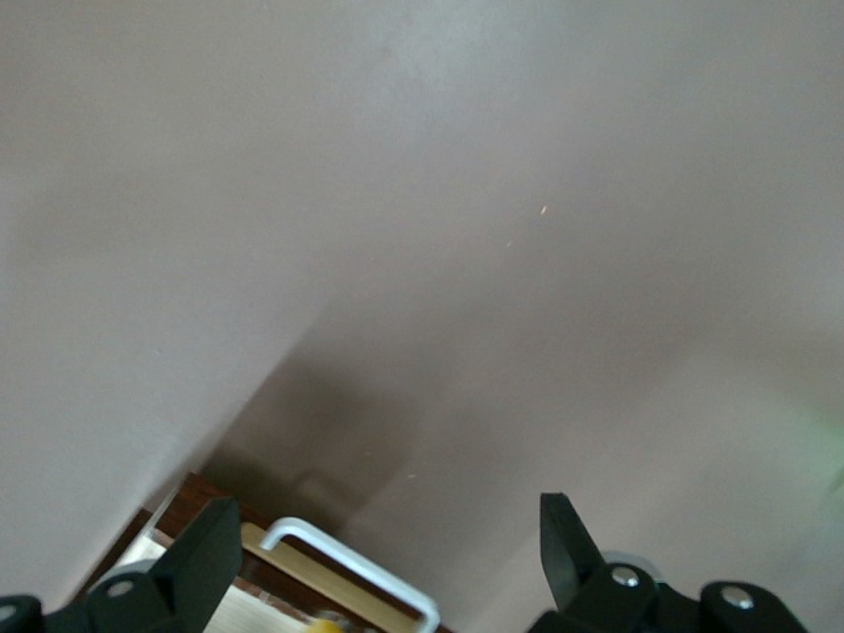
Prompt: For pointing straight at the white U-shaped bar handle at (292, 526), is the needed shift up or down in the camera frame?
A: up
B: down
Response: B

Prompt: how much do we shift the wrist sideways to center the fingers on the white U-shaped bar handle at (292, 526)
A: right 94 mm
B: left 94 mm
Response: B

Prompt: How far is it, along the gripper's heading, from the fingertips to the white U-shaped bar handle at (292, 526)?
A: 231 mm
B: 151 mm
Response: A

